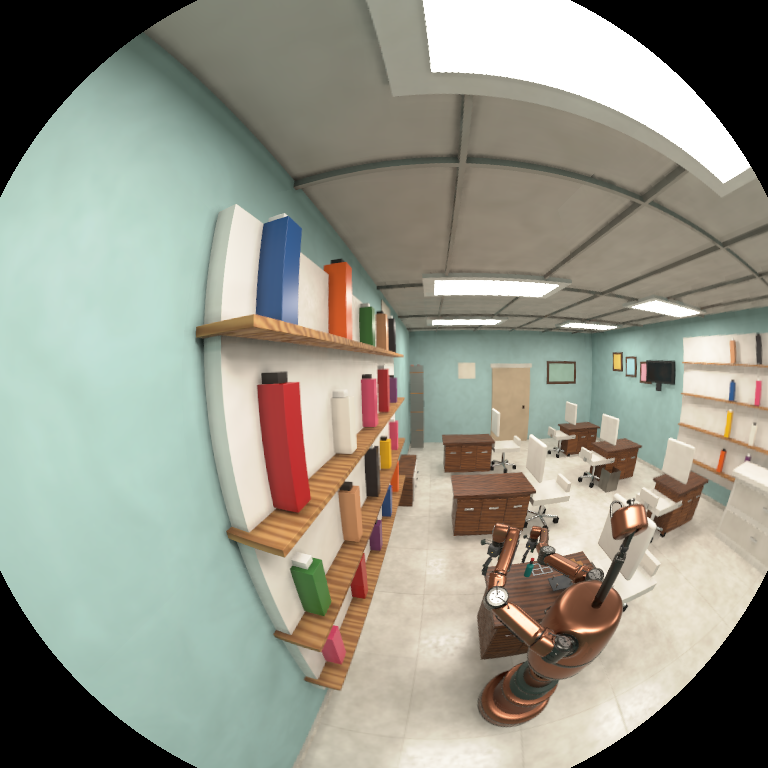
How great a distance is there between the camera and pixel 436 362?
23.813 feet

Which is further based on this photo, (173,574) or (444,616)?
(444,616)

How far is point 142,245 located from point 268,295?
0.41 metres

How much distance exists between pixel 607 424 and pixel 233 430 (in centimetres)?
568.5

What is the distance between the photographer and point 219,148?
451 millimetres

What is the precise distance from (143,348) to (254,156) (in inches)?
32.78

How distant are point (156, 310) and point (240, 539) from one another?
0.66 m

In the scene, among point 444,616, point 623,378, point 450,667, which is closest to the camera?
point 450,667

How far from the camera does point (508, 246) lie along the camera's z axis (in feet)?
5.57

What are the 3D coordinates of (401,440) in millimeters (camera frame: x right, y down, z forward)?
(247, 799, 3574)

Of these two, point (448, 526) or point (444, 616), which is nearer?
point (444, 616)

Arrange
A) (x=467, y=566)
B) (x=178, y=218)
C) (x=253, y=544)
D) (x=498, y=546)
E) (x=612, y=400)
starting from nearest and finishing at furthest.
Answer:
(x=178, y=218) → (x=253, y=544) → (x=498, y=546) → (x=467, y=566) → (x=612, y=400)

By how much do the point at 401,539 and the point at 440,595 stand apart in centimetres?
113.2

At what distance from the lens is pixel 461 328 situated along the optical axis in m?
6.38

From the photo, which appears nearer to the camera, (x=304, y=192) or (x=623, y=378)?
(x=304, y=192)

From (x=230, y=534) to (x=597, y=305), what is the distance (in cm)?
495.5

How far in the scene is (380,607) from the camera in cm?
187.9

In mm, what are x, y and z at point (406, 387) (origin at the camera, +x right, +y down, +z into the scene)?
(554, 86, 6315)

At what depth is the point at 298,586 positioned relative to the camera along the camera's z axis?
77.9 cm

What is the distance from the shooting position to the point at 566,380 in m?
6.52

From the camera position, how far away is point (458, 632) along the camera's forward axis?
147.0 cm

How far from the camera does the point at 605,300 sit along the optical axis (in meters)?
2.69

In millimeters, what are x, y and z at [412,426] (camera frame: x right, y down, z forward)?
(771, 1150, 6873)
